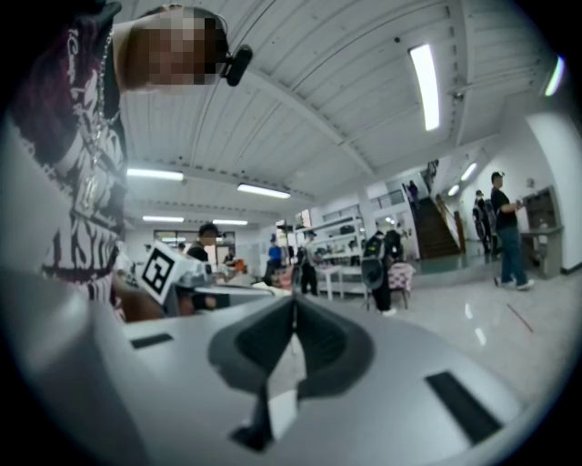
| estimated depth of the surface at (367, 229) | 308 cm |
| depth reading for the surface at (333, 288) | 320 cm |
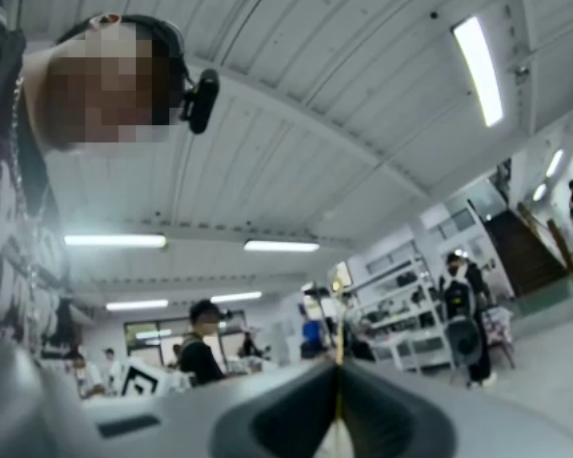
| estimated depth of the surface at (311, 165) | 224 cm |
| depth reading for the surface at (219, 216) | 268 cm |
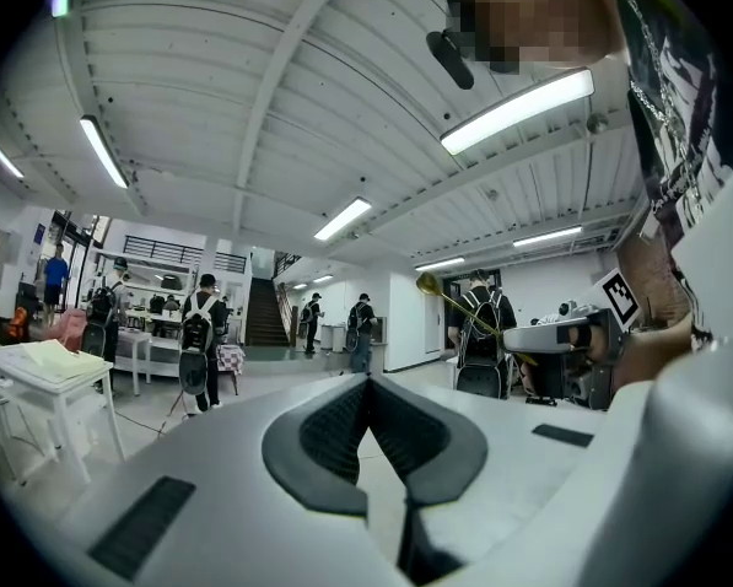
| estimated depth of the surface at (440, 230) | 322 cm |
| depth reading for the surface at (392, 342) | 415 cm |
